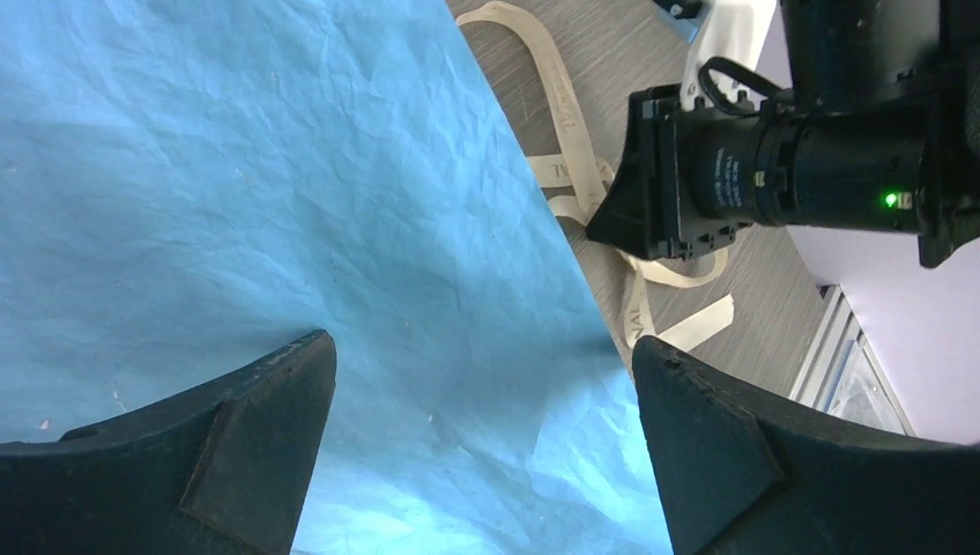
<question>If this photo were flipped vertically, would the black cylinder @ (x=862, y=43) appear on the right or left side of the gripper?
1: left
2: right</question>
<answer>2</answer>
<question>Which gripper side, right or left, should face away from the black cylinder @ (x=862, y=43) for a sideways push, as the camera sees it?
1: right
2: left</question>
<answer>2</answer>
